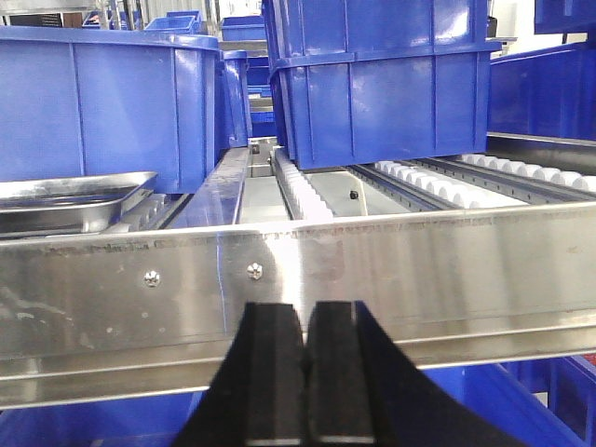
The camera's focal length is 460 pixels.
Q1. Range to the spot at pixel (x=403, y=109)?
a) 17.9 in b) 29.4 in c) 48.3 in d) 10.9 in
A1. b

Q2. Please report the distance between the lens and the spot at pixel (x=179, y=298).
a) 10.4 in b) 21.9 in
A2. a

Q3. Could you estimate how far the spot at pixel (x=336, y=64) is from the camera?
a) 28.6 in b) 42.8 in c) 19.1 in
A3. a

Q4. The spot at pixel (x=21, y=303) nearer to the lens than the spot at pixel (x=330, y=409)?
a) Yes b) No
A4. b

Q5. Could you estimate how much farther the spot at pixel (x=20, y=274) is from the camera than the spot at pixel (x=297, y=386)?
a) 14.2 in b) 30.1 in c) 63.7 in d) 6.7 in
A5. d

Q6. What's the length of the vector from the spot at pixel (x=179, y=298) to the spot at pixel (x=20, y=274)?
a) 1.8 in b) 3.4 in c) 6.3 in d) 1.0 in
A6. b

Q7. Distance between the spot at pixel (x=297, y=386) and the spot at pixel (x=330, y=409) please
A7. 0.3 in

